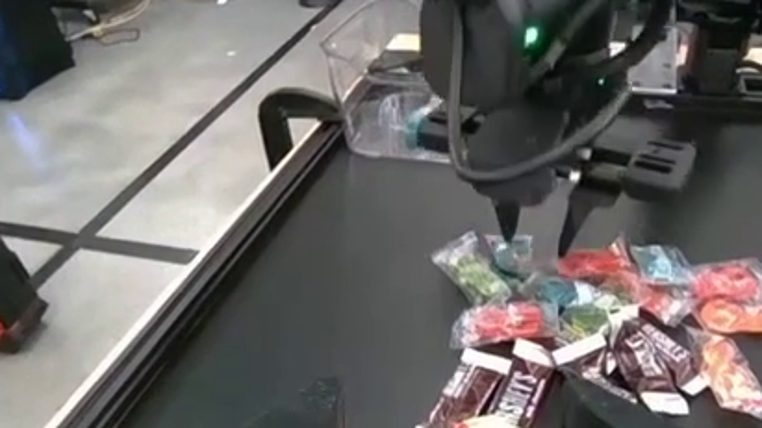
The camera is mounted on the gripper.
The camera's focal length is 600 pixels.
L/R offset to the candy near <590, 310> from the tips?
right: 4.5 inches

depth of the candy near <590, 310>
15.8 inches

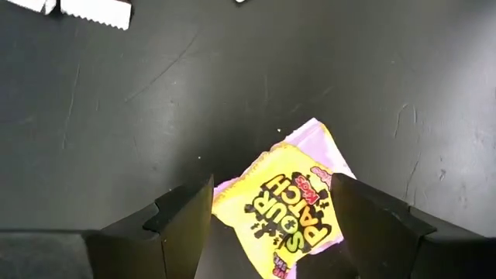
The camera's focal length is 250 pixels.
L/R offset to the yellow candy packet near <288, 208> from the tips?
right: 0.3 inches

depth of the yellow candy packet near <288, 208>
4.5 inches

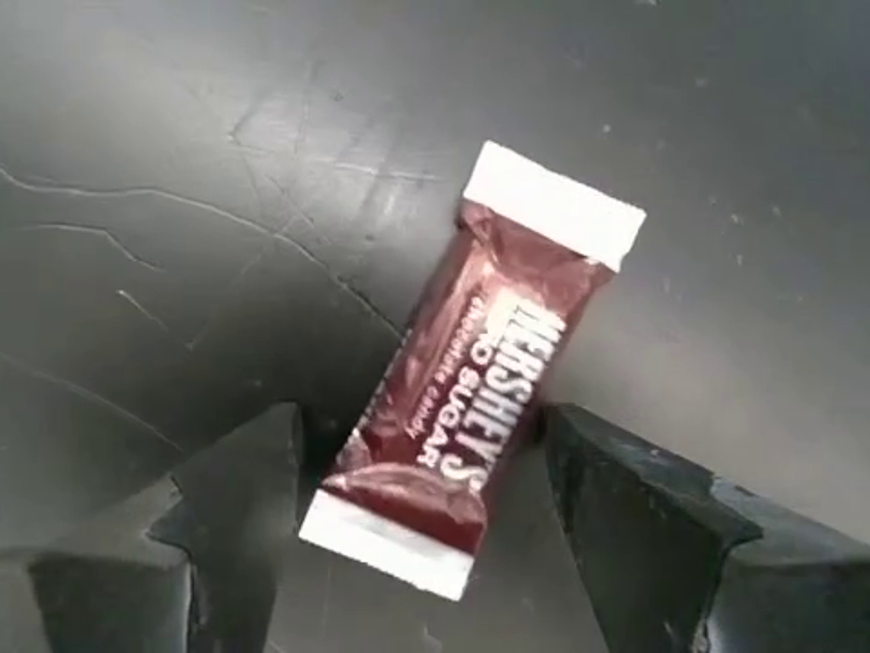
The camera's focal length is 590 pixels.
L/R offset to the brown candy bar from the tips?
right: 0.3 inches

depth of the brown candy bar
4.0 inches

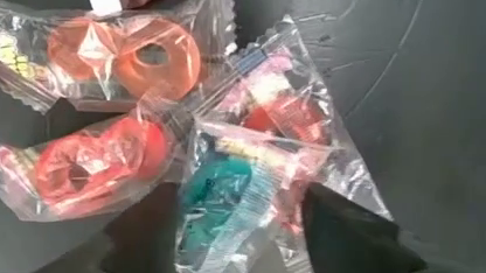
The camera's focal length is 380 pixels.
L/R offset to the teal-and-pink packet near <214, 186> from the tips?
left: 0.3 inches

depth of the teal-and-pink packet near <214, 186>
4.0 inches

